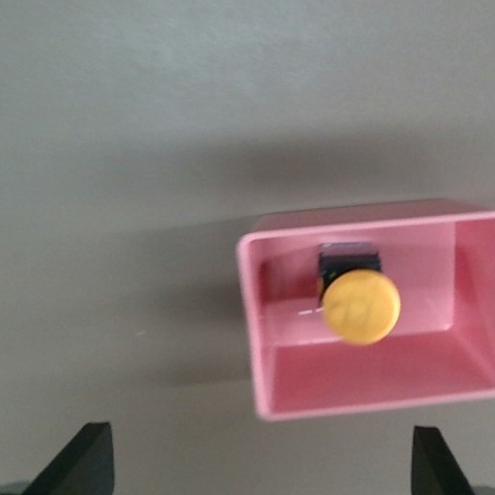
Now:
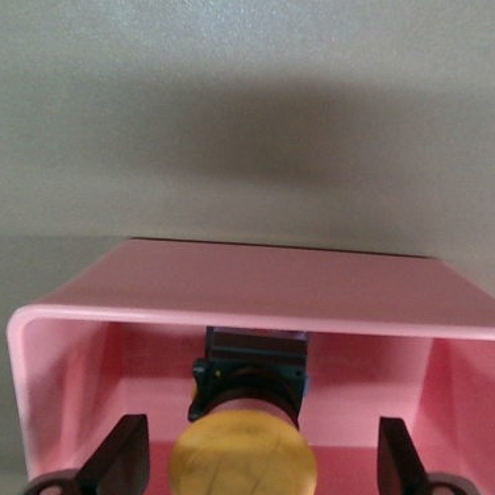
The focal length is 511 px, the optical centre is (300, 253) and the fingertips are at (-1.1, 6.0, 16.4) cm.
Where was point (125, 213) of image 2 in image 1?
[261, 201]
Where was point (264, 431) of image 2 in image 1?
[369, 277]
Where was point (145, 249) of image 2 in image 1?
[278, 216]
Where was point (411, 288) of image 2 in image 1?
[433, 208]
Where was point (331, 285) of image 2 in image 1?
[388, 212]
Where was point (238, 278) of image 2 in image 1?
[337, 217]
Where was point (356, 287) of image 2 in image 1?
[402, 211]
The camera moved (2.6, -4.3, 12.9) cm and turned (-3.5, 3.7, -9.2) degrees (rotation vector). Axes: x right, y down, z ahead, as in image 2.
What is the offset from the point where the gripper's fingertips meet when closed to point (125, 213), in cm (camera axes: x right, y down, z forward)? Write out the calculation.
Same point in image 1: (261, 201)
Lens distortion: small
Corrected for the turn = (261, 201) rotated by (3.5, -3.7, 9.2) degrees = (239, 161)
Disparity in x = 239 - 125 = 114 px
Pixels from centre = 239 - 300 = -61 px
Depth = (focal length * move right - pixels from centre * move ahead) / disparity = (511 * 2.6 - (-61) * 12.9) / 114 = (1328.6 - (-786.9)) / 114 = 2115.5 / 114 = 18.6 cm
Right of the camera = (x - centre x) * depth / focal length = (125 - 300) * 18.6 / 511 = -6.4 cm
Down from the camera = (y - centre y) * depth / focal length = (213 - 253) * 18.6 / 511 = -1.5 cm
Offset = (right, down, depth) - fingertips = (-6.4, -1.5, 18.6) - (-1.1, 6.0, 16.4) = (-5.3, -7.5, 2.2) cm
If I closed now, would that point be between the fingertips? no
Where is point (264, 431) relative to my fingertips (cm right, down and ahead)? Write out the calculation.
Same point in image 1: (369, 277)
Lens distortion: small
Corrected for the turn = (369, 277) rotated by (3.5, -3.7, 9.2) degrees = (334, 254)
Disparity in y = 254 - 431 = -177 px
Pixels from centre = 254 - 253 = 1 px
Depth = (focal length * move down - pixels from centre * move ahead) / disparity = (511 * (-4.3) - 1 * 12.9) / (-177) = (-2197.3 - 12.9) / (-177) = -2210.2 / (-177) = 12.5 cm
Right of the camera = (x - centre x) * depth / focal length = (264 - 300) * 12.5 / 511 = -0.9 cm
Down from the camera = (y - centre y) * depth / focal length = (431 - 253) * 12.5 / 511 = 4.4 cm
Offset = (right, down, depth) - fingertips = (-0.9, 4.4, 12.5) - (-1.1, 6.0, 16.4) = (0.2, -1.6, -3.9) cm
If I closed now, would that point be between the fingertips? no
